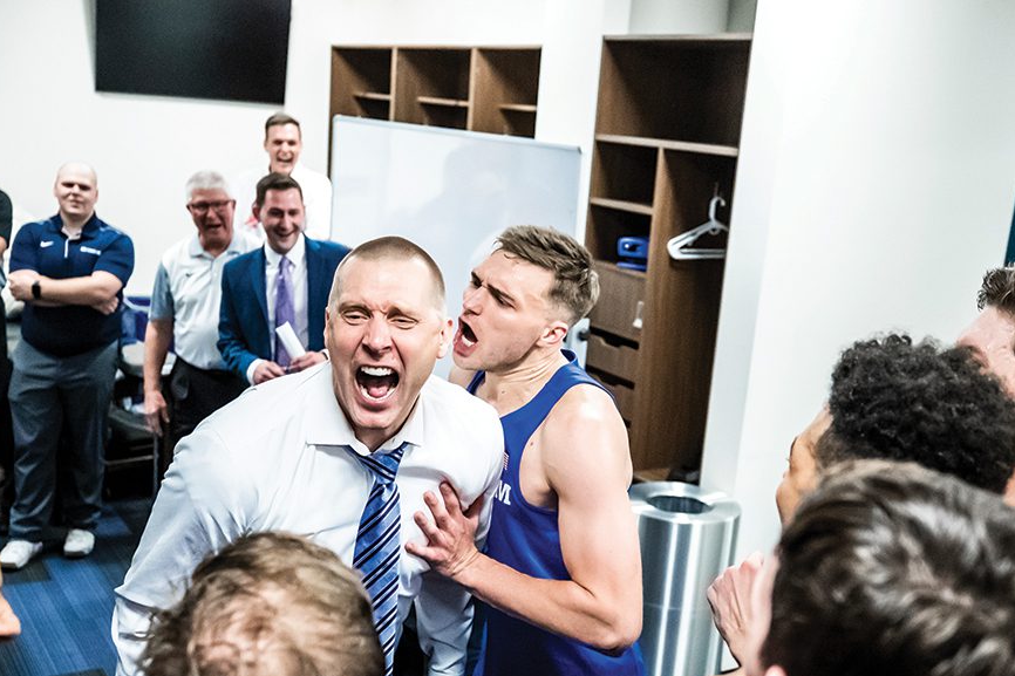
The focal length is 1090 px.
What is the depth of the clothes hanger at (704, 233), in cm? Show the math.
Edges: (725, 201), (671, 259)
Physical size ~ 30.2 cm
Apparent size = sqrt((725 - 671)**2 + (259 - 201)**2) = 79 px
Distance from the camera = focal length * physical size / apparent size = 1090 * 30.2 / 79 = 416.7 cm
